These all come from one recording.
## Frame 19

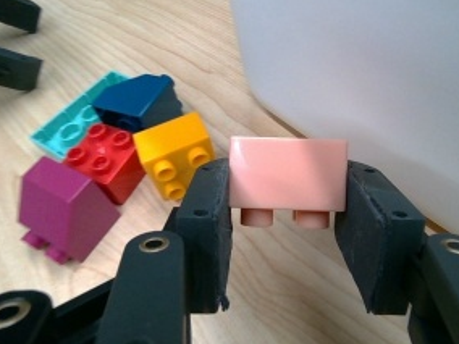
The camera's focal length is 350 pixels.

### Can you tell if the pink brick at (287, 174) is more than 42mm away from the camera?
yes

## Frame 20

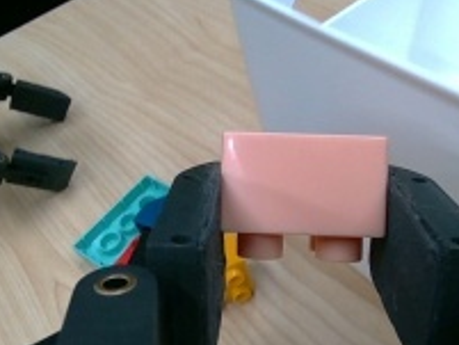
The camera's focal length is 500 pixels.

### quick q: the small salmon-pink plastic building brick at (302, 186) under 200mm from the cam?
yes

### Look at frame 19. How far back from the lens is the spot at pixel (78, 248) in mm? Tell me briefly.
Somewhere near 159mm.

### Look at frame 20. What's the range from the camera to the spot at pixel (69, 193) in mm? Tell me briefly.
342mm or so.

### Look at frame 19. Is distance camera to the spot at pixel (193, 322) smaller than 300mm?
yes

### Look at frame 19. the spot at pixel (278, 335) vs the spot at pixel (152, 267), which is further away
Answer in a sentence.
That would be the spot at pixel (278, 335).

